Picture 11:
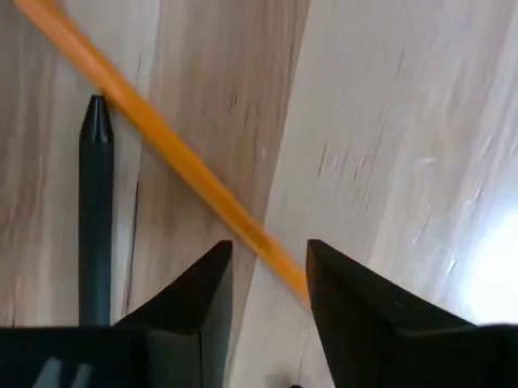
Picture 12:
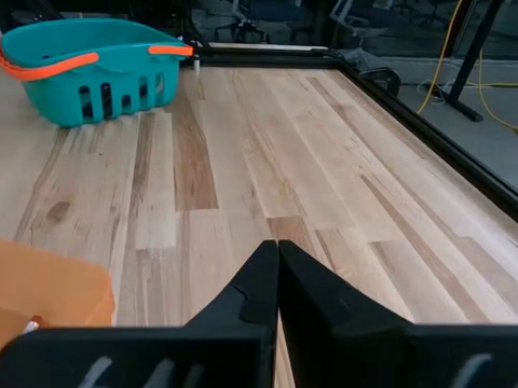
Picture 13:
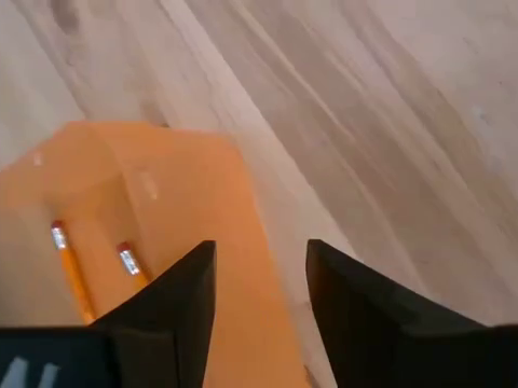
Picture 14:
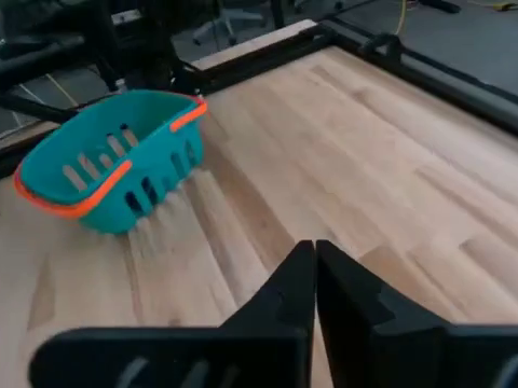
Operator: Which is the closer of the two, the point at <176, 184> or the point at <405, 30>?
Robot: the point at <176, 184>
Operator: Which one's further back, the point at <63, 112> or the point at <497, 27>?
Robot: the point at <497, 27>
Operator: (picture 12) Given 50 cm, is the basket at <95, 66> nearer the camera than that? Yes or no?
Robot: yes
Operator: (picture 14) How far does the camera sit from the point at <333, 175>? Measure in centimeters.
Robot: roughly 46.1 cm
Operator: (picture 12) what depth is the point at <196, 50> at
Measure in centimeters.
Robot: roughly 70.9 cm
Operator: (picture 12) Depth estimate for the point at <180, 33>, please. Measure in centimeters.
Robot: roughly 68.6 cm
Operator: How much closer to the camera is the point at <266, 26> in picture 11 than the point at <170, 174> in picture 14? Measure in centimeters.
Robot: 37.7 cm
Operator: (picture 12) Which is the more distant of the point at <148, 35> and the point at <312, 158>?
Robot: the point at <148, 35>
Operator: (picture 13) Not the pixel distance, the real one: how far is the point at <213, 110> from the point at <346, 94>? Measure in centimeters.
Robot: roughly 5.9 cm
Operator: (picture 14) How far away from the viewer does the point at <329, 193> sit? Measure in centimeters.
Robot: roughly 43.9 cm
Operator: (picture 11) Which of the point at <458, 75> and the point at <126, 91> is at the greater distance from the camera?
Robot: the point at <458, 75>
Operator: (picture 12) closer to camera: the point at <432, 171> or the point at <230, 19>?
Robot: the point at <432, 171>
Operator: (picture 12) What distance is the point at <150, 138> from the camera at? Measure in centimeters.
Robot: roughly 45.5 cm
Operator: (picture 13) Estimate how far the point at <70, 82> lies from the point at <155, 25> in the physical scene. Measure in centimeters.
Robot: roughly 7.5 cm
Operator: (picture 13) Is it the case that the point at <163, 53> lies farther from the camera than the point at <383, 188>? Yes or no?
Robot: yes
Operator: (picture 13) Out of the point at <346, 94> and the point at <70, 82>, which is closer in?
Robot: the point at <346, 94>
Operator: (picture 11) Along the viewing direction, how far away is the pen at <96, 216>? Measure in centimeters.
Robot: roughly 10.6 cm
